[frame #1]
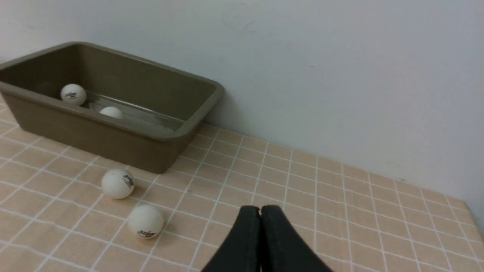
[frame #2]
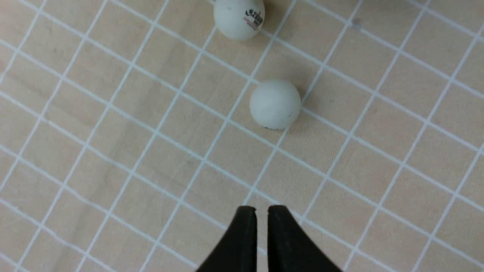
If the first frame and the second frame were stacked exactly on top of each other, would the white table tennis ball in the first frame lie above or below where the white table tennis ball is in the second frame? below
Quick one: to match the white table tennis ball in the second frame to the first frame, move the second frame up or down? down
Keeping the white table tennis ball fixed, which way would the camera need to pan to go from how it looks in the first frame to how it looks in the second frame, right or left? left
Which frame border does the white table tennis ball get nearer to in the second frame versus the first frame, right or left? right
